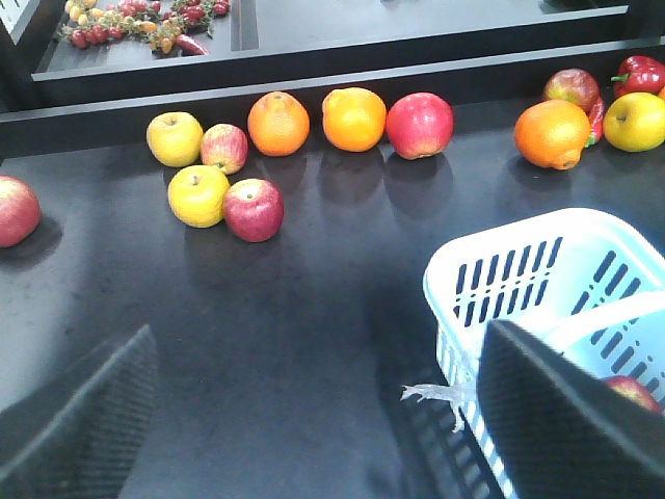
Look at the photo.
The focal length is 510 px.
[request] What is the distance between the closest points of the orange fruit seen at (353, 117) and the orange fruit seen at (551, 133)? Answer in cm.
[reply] 17.4
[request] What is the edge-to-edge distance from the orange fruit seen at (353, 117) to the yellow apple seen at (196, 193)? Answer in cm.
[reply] 16.3
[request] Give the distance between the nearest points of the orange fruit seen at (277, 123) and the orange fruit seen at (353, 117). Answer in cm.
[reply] 2.2
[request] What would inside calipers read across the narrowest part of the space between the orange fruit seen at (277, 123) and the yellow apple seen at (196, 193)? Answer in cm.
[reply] 9.3
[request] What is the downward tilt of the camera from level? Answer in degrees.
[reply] 51
